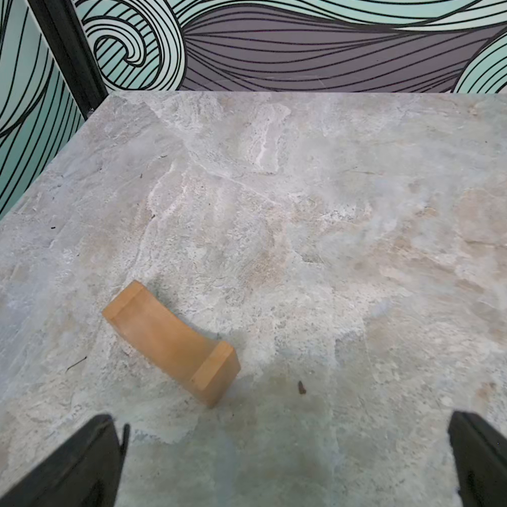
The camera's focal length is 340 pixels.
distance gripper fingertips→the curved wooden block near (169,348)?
About 10.8 cm
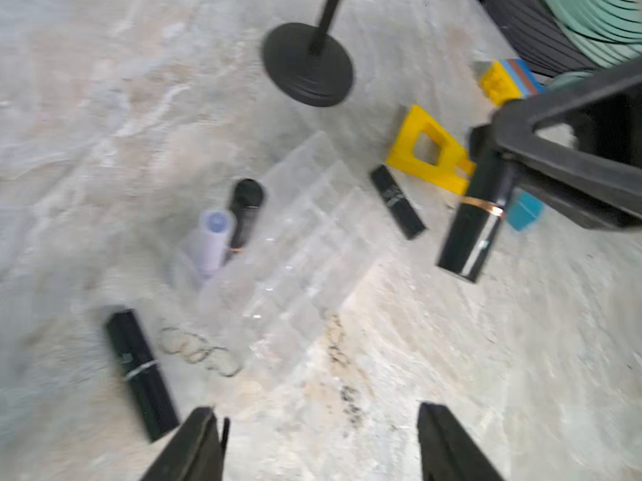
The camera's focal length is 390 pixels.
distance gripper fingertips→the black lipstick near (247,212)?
About 14.4 cm
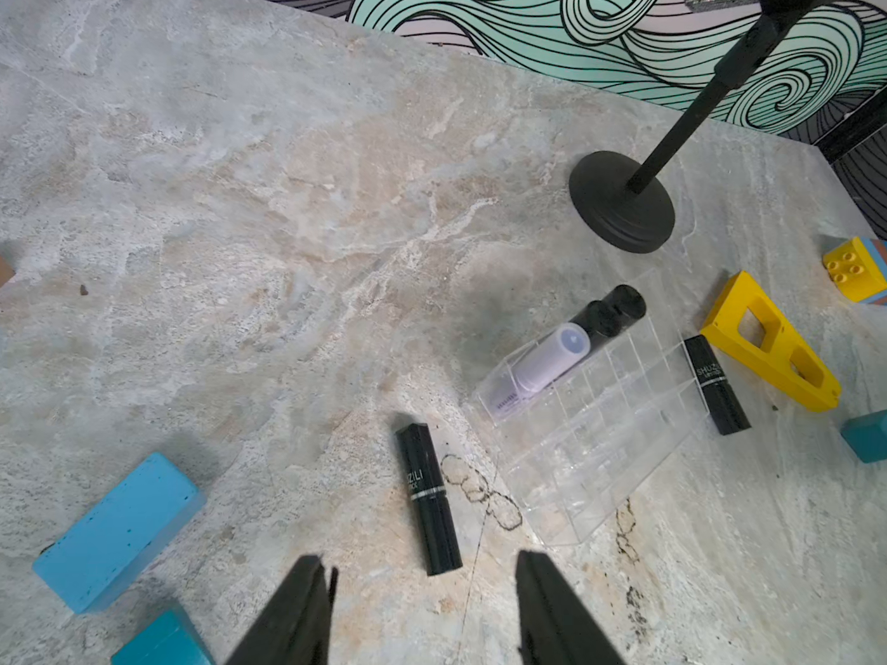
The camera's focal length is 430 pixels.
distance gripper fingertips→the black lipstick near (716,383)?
About 33.9 cm
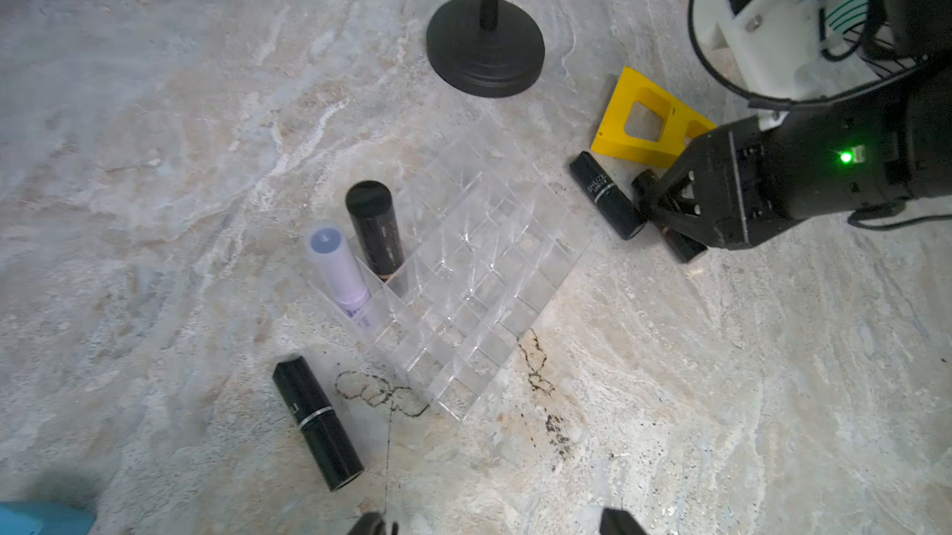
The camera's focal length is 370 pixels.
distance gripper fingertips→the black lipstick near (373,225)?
About 13.1 cm
